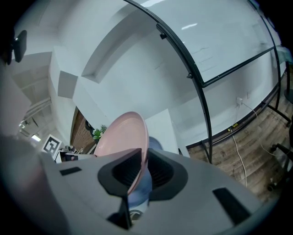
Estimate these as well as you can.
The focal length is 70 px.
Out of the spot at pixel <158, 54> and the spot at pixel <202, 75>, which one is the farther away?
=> spot at pixel <158, 54>
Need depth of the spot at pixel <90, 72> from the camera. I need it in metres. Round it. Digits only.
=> 0.56
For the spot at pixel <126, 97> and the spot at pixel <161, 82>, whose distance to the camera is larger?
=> spot at pixel <126, 97>
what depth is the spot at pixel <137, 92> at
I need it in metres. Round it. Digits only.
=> 0.63
